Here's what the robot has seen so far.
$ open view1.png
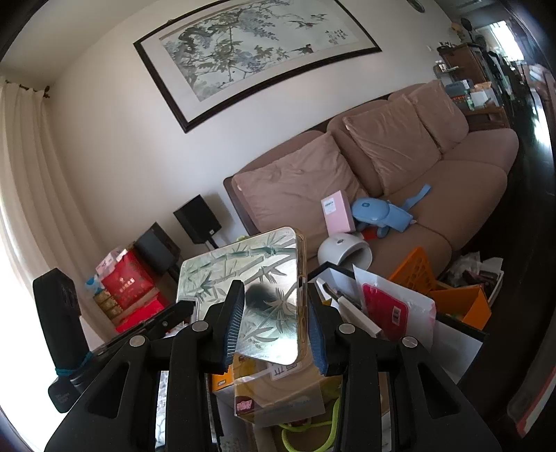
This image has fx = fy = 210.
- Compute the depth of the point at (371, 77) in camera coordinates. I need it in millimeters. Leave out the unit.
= 1162
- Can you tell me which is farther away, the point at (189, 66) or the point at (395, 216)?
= point at (189, 66)
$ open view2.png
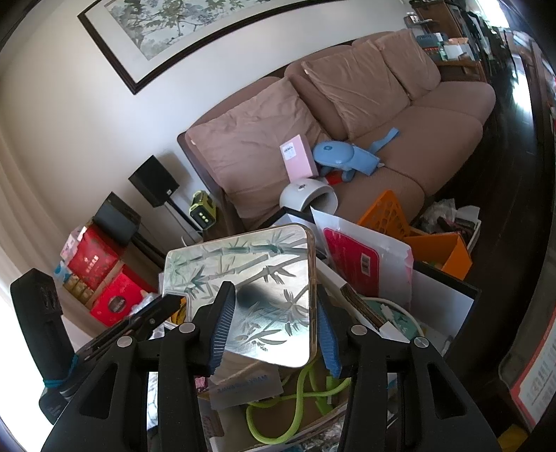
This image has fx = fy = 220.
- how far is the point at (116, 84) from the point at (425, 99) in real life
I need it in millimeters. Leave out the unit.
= 1770
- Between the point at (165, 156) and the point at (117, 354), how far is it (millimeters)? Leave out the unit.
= 1207
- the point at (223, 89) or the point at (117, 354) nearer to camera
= point at (117, 354)
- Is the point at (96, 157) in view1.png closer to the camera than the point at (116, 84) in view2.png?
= no
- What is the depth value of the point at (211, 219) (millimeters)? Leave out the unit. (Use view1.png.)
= 1085
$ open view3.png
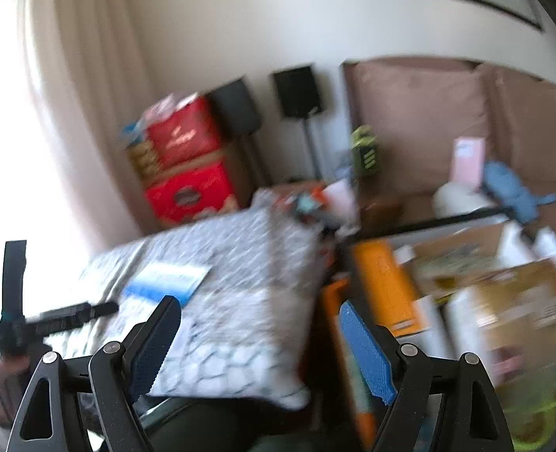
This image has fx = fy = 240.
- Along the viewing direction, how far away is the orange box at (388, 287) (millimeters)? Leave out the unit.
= 198
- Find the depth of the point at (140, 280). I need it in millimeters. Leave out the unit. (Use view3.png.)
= 406
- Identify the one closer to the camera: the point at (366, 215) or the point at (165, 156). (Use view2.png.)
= point at (366, 215)
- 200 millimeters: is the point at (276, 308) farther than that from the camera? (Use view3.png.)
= yes
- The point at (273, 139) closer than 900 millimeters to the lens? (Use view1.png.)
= no
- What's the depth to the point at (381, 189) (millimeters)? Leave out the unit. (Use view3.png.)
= 495
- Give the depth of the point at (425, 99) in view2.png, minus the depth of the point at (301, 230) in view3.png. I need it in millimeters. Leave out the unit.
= 474
